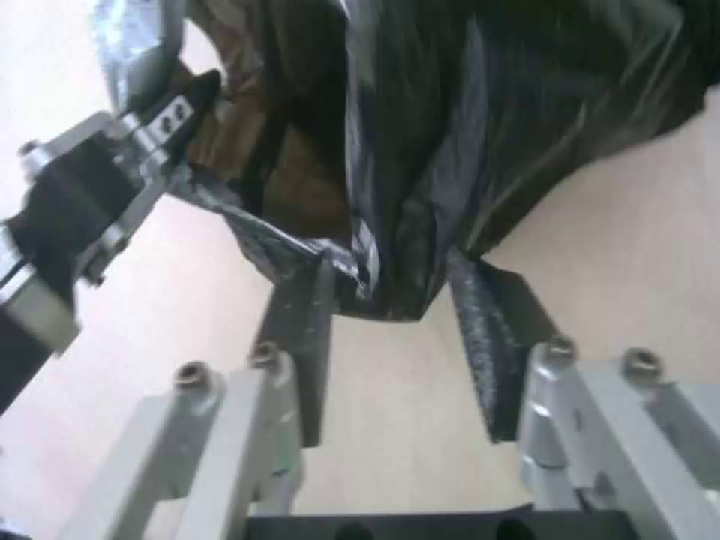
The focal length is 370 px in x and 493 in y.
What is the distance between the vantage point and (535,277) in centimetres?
39.2

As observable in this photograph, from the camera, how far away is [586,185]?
34.7 cm

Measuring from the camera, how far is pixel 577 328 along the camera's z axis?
40.6 centimetres

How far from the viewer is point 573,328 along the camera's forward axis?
40.7cm

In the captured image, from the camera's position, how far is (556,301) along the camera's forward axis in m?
0.40
